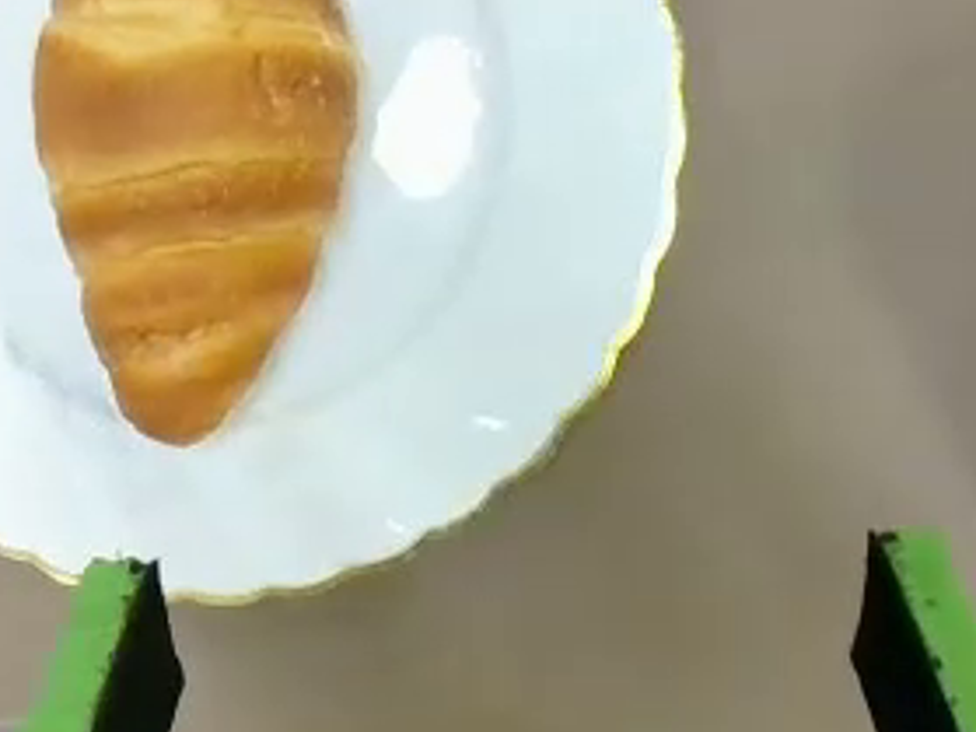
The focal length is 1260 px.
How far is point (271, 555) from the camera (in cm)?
27.7
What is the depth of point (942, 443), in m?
0.280
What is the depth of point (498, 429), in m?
0.274
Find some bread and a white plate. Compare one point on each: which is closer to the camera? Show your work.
Bread: at (194, 54), depth ≈ 24.7 cm
White plate: at (498, 239), depth ≈ 28.0 cm
Depths: 24.7 < 28.0
Closer: bread
